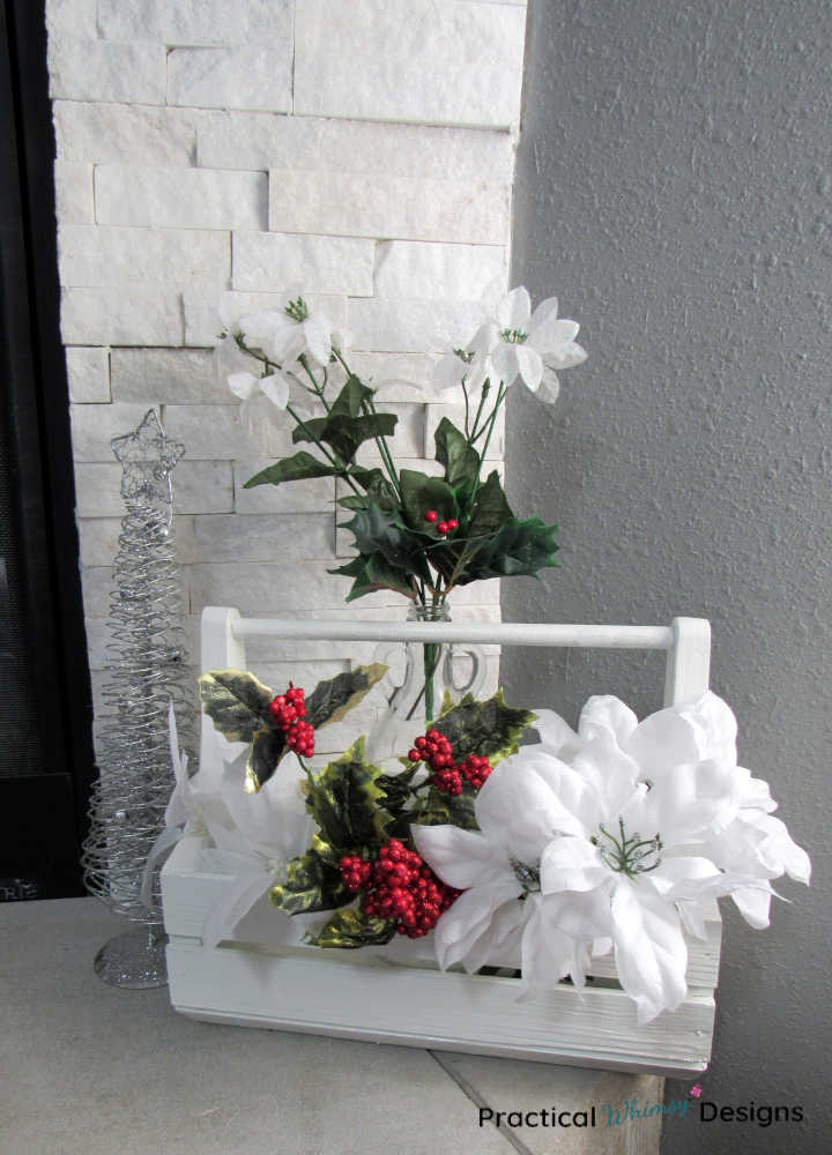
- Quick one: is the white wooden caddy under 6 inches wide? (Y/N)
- N.
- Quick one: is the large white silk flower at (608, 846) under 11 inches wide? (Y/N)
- Y.
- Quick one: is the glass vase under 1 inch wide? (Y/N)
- N.
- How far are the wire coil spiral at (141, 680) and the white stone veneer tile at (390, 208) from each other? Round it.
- Approximately 14 inches.
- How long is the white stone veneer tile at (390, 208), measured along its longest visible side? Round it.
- Best guess, 6 inches.
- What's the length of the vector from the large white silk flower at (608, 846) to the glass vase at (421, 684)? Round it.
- I'd say 7 inches.
